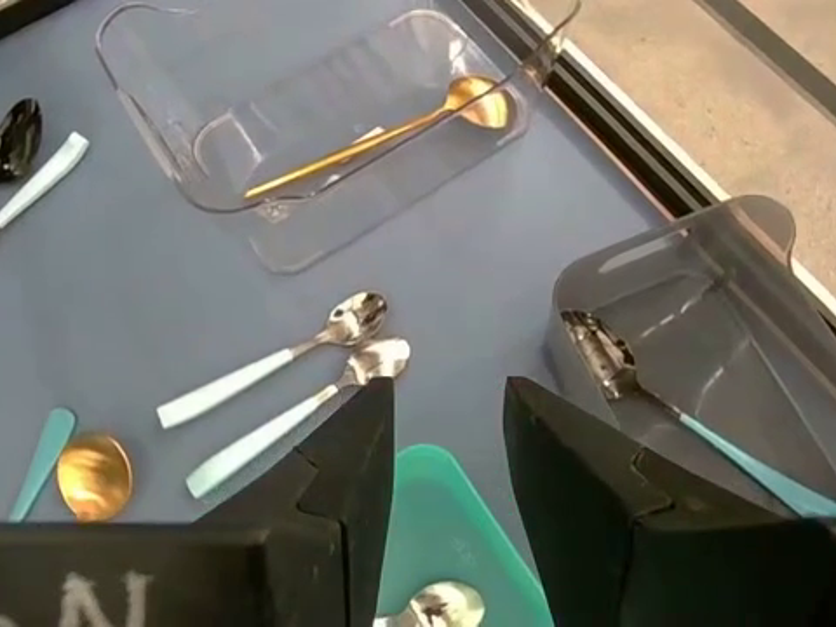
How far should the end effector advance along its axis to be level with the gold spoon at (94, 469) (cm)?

17.7 cm more.

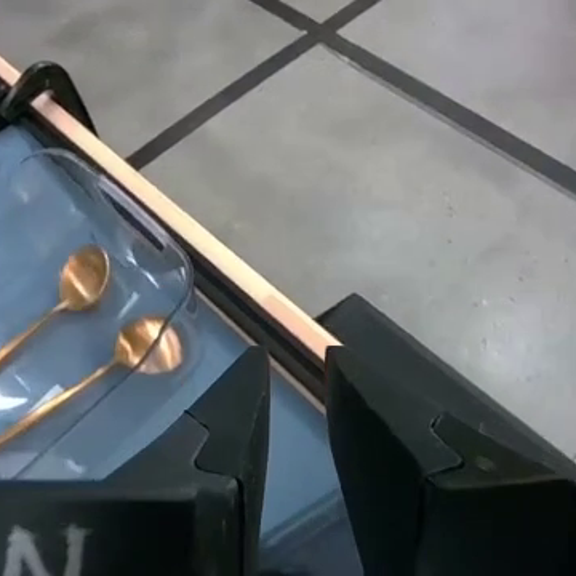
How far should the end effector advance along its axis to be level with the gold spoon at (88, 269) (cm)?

29.1 cm more.

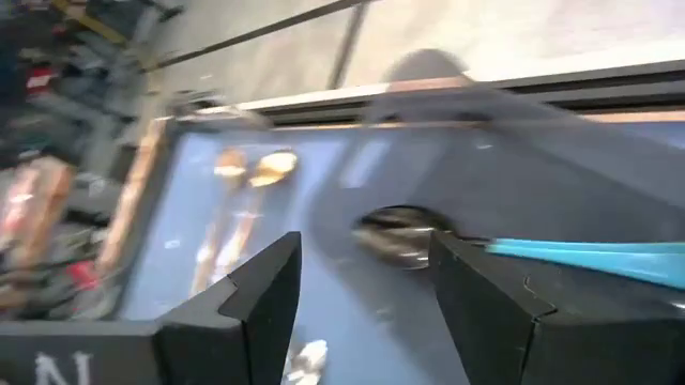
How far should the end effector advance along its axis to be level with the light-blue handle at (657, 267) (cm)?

4.2 cm more.

